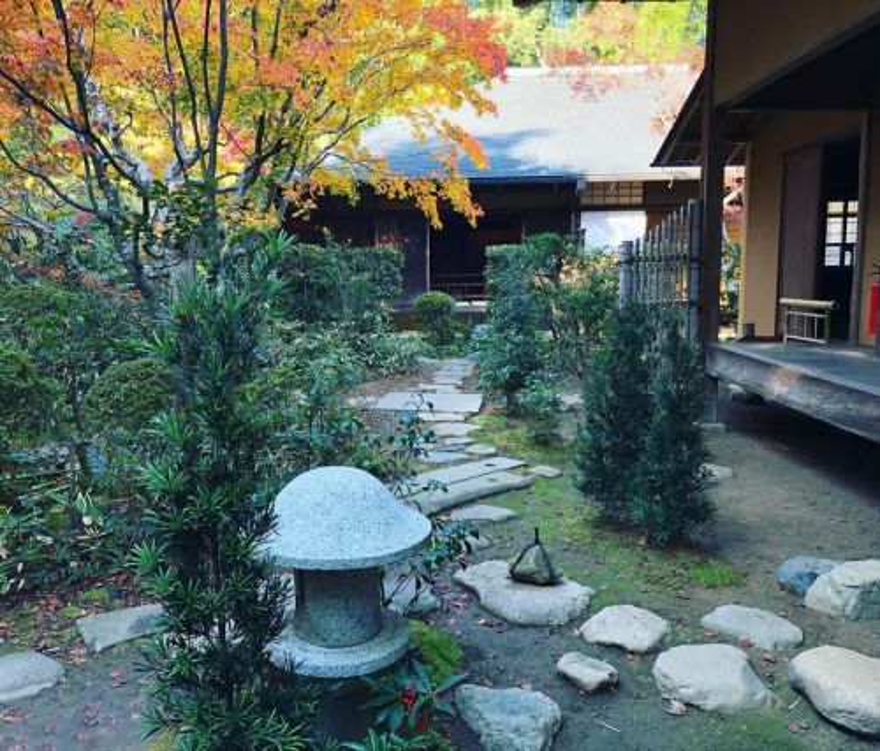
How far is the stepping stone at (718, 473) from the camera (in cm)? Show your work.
Edges: (704, 474), (733, 474)
True size ≈ 23.1 cm
Apparent size = 733 - 704 = 29 px
Focal length ≈ 720 px
Distance = focal length × true size / apparent size = 720 × 23.1 / 29 = 573.5 cm
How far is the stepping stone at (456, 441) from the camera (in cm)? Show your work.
Edges: (443, 442), (474, 441)
True size ≈ 28.7 cm
Apparent size = √((474 - 443)² + (442 - 441)²) = 31 px
Distance = focal length × true size / apparent size = 720 × 28.7 / 31 = 666.6 cm
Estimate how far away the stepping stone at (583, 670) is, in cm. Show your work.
Edges: (556, 662), (616, 684)
True size ≈ 26.0 cm
Apparent size = √((616 - 556)² + (684 - 662)²) = 64 px
Distance = focal length × true size / apparent size = 720 × 26.0 / 64 = 292.5 cm
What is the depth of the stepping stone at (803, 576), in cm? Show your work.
Edges: (792, 594), (829, 559)
True size ≈ 26.9 cm
Apparent size = √((829 - 792)² + (594 - 559)²) = 51 px
Distance = focal length × true size / apparent size = 720 × 26.9 / 51 = 379.8 cm
